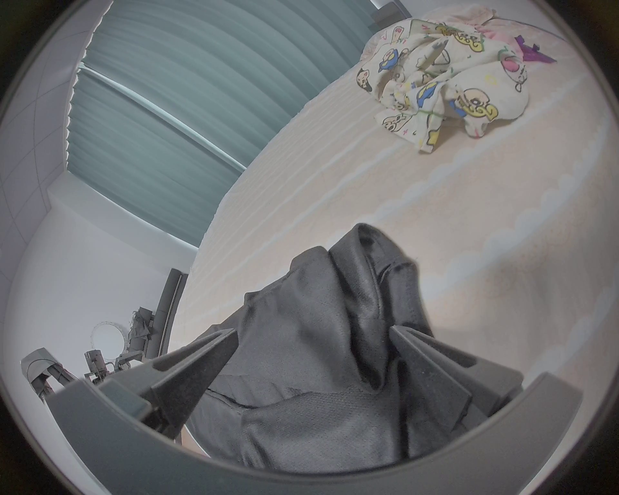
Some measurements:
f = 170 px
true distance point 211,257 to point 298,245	21in
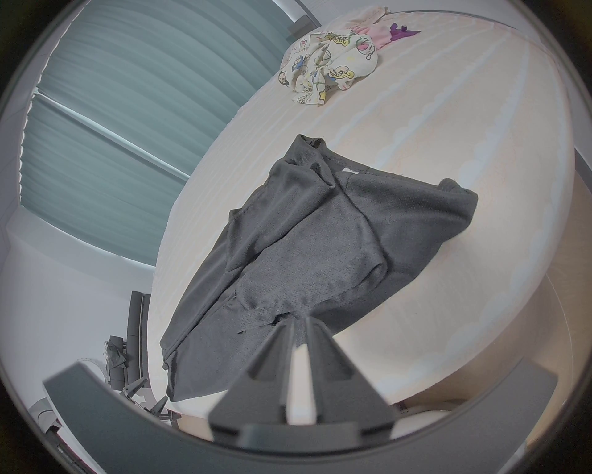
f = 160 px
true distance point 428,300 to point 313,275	3in
